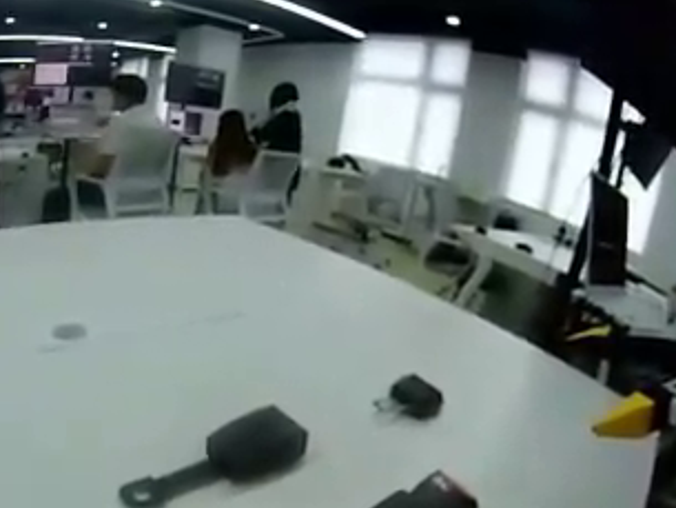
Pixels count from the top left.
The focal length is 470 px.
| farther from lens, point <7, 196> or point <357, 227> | Point <357, 227> |
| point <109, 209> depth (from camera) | 2.6 meters |
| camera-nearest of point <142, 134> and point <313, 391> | Point <313, 391> |
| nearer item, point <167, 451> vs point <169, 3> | Point <167, 451> |
